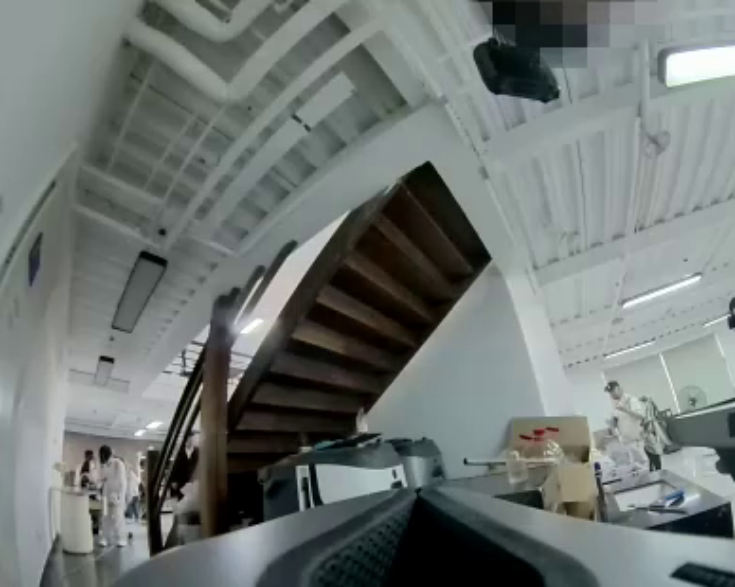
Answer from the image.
Query: In this picture, how far from the camera is the machine at column 341, row 476 (feet)? Just the number.
Result: 3.5
Query: What is the depth value of the spot at pixel column 154, row 303 (feet)? Just the number.
Result: 8.3
Query: Please report the distance between the lens and the spot at pixel column 360, row 366. (Unit: feet) Just the number.
Result: 7.7
